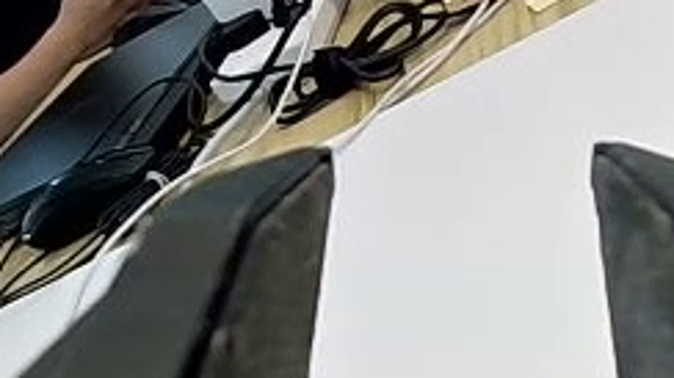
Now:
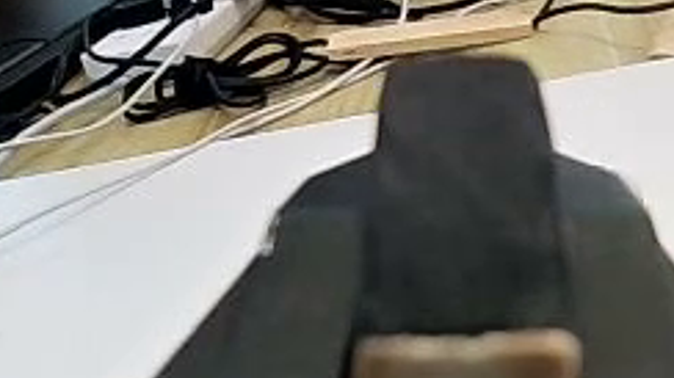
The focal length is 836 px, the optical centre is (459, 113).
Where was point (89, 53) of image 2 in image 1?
[219, 78]
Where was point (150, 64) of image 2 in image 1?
[283, 69]
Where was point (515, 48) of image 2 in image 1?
out of view
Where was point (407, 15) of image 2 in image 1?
out of view
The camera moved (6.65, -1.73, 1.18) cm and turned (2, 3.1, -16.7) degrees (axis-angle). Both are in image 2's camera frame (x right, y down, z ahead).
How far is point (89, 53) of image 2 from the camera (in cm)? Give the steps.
Same point in image 1: (219, 78)
Lens distortion: small
Corrected for the turn = (219, 78) rotated by (-2, -3.1, 16.7) degrees = (187, 31)
Disparity in x = 187 - 89 = 98 px
Pixels from centre = 187 - 459 = -272 px
Depth = (focal length * move right - pixels from centre * move ahead) / disparity = (836 * 6.65 - (-272) * 1.18) / 98 = (5559.4 - (-320.96)) / 98 = 5880.36 / 98 = 60.0 cm
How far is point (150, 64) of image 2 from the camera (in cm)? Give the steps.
Same point in image 1: (283, 69)
Lens distortion: small
Corrected for the turn = (283, 69) rotated by (-2, -3.1, 16.7) degrees = (252, 42)
Disparity in x = 252 - 150 = 102 px
Pixels from centre = 252 - 459 = -207 px
Depth = (focal length * move right - pixels from centre * move ahead) / disparity = (836 * 6.65 - (-207) * 1.18) / 102 = (5559.4 - (-244.26)) / 102 = 5803.66 / 102 = 56.9 cm
